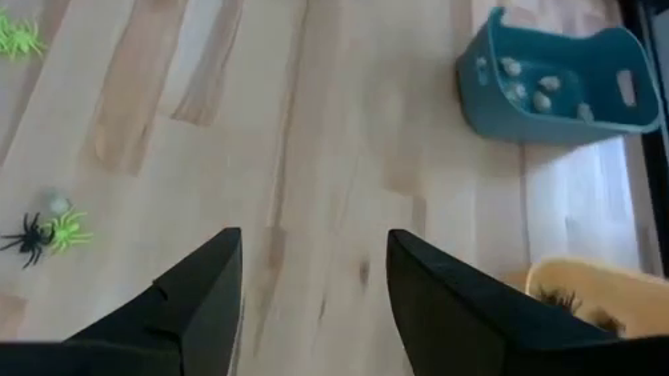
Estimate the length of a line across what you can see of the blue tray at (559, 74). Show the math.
Actual size ≈ 16.4 cm
Opposite edges: (457, 69), (656, 88)
Size in the image = sqrt((656 - 457)^2 + (88 - 69)^2) = 200 px
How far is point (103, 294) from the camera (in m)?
0.274
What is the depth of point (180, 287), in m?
0.073
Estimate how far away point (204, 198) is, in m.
0.308
